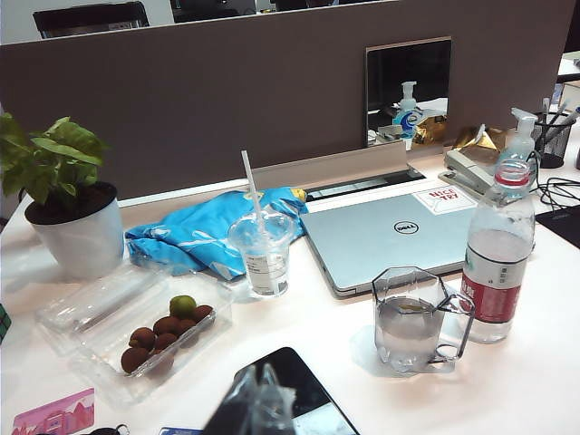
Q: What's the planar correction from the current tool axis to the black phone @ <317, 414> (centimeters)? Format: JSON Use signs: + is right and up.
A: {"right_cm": 2.8, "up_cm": -31.0}
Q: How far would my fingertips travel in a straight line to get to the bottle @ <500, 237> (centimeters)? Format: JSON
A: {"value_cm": 40.6}
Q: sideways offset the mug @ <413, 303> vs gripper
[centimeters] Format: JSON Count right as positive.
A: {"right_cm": 14.4}
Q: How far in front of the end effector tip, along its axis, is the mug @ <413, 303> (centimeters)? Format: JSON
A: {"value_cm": 31.7}
